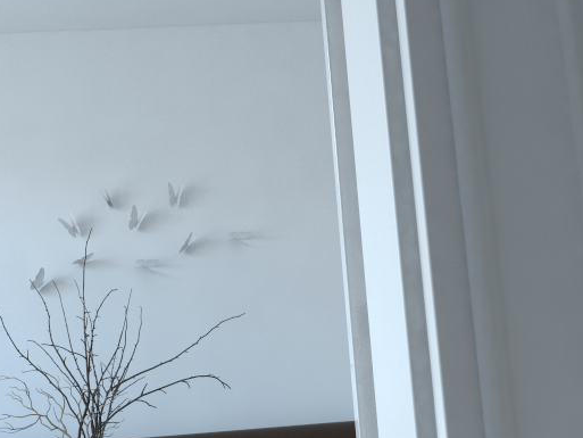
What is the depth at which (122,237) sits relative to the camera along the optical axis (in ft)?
15.7

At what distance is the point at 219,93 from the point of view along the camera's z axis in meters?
4.95

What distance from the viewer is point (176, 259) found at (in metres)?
4.77

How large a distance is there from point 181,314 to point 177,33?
1388 millimetres

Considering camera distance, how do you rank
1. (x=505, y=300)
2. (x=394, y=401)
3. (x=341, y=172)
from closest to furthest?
1. (x=505, y=300)
2. (x=394, y=401)
3. (x=341, y=172)

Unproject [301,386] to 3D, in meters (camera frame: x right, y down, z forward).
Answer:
(0.05, 0.78, 4.67)

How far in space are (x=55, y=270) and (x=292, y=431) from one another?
1.34m

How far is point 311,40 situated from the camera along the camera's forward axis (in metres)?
5.03

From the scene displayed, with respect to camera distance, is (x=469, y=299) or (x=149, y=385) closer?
(x=469, y=299)

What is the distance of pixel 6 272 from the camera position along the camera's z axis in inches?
186

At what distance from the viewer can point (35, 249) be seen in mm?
4758

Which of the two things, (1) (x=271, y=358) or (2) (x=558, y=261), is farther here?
(1) (x=271, y=358)

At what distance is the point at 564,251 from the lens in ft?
2.34

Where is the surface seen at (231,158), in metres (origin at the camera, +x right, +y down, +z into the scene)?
(-0.29, -0.29, 4.89)

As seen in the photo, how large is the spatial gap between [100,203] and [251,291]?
0.83m

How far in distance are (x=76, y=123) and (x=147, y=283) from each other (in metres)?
0.85

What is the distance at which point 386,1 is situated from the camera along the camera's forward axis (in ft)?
2.60

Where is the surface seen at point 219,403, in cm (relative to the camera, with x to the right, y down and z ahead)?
(-33, 85, 464)

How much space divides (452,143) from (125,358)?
4.09 meters

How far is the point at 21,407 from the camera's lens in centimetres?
460

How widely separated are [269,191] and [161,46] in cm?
90

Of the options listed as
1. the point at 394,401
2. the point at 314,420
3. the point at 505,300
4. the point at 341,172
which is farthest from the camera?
the point at 314,420

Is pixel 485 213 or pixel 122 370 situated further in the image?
pixel 122 370
